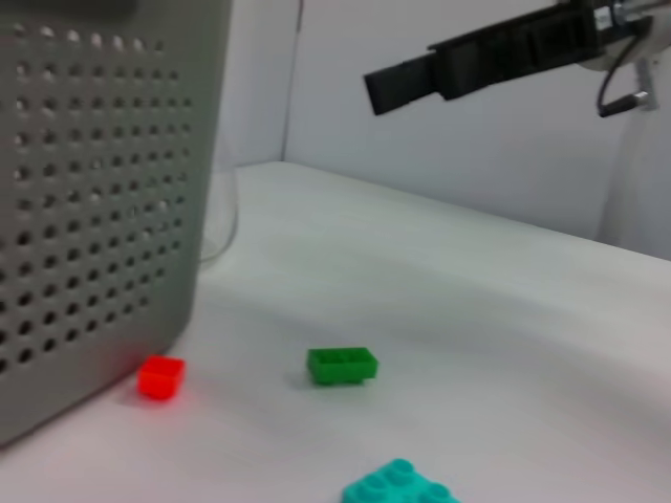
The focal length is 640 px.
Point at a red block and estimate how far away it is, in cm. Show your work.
Pixel: (160, 378)
Edges: (156, 401), (163, 356)
Span in the image = sqrt((163 - 156)**2 + (401 - 356)**2) = 46 px
Physical span ~ 1.9 cm
Depth = focal length * physical span / span in the image = 640 * 1.9 / 46 = 26.4 cm
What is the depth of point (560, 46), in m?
0.265
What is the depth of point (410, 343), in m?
0.366
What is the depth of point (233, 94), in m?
0.710
